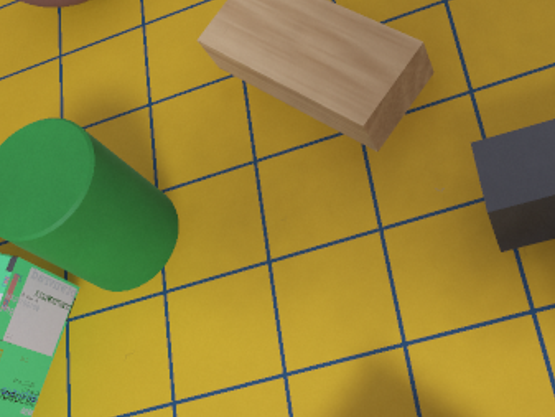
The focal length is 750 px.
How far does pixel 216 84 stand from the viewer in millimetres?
337

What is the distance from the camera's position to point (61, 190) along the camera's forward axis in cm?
26.5

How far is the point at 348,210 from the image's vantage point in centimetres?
28.7

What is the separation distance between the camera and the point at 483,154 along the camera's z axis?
23.6cm

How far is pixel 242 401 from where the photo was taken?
273 millimetres

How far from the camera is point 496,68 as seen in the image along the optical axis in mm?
287

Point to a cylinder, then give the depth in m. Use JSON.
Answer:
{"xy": [78, 206], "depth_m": 0.261}

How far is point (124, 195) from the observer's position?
28.0 centimetres
